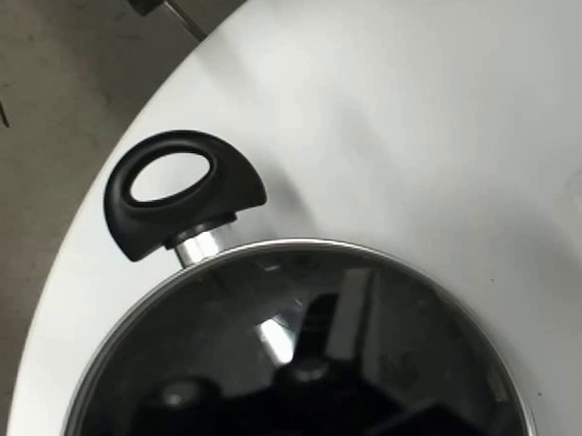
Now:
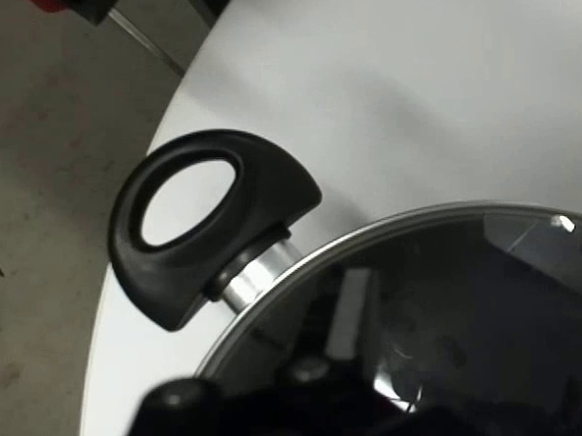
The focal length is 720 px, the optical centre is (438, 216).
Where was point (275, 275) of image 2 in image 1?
[219, 249]
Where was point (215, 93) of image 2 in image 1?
[220, 65]
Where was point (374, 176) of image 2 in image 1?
[321, 173]
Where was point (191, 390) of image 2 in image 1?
on the gripper
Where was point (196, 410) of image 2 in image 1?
on the gripper
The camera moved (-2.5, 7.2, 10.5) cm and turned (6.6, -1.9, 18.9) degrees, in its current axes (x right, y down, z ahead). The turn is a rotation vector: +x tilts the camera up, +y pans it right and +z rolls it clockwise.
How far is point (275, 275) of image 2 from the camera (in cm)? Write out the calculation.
In image 1: (219, 249)
Lens distortion: small
Without the rotation = (219, 249) rotated by (-6.6, 1.9, -18.9) degrees = (277, 397)
Parallax in y = 397 - 275 = 122 px
Pixels from centre = 397 - 216 = 181 px
Depth = (focal length × move down - pixels from centre × move ahead) / parallax = (720 × 7.2 - 181 × 10.5) / 122 = (5184 - 1900.5) / 122 = 3283.5 / 122 = 26.9 cm
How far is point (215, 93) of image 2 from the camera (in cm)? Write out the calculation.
In image 1: (220, 65)
Lens distortion: small
Without the rotation = (220, 65) rotated by (-6.6, 1.9, -18.9) degrees = (225, 222)
Parallax in y = 222 - 93 = 129 px
Pixels from centre = 222 - 216 = 6 px
Depth = (focal length × move down - pixels from centre × move ahead) / parallax = (720 × 7.2 - 6 × 10.5) / 129 = (5184 - 63) / 129 = 5121 / 129 = 39.7 cm
